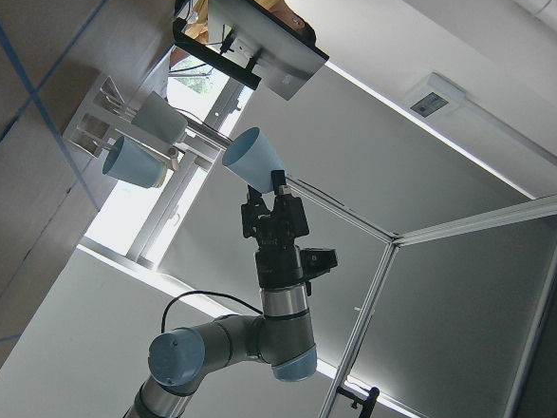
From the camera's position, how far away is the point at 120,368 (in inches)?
90.22

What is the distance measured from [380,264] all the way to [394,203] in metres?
1.499

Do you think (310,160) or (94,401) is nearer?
(94,401)

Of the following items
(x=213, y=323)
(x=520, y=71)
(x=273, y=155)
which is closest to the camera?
(x=213, y=323)

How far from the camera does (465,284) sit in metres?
3.014

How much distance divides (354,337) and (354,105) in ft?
6.272

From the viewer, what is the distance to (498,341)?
3.023m

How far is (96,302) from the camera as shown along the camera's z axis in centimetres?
231.0

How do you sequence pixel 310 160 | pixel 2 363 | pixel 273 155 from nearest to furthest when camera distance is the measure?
1. pixel 273 155
2. pixel 2 363
3. pixel 310 160

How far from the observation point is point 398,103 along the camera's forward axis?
117.42 inches

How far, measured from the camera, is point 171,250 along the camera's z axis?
99.29 inches

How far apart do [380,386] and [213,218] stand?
1.477 metres

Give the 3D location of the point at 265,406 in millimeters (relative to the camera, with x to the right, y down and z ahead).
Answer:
(-75, 1107, 2460)

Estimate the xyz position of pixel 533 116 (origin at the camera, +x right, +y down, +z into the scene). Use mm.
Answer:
(1419, -515, 2488)

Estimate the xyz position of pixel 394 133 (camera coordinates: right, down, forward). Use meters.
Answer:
(0.782, -0.510, 3.010)

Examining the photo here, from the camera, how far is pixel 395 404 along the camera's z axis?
9.016 feet

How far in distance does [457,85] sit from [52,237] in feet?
7.645

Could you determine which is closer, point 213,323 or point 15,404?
point 213,323

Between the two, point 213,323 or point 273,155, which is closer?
point 213,323

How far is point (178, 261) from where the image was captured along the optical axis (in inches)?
99.22

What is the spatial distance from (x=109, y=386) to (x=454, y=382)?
7.016 feet

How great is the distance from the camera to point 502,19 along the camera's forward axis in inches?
91.12

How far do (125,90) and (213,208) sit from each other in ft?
5.560
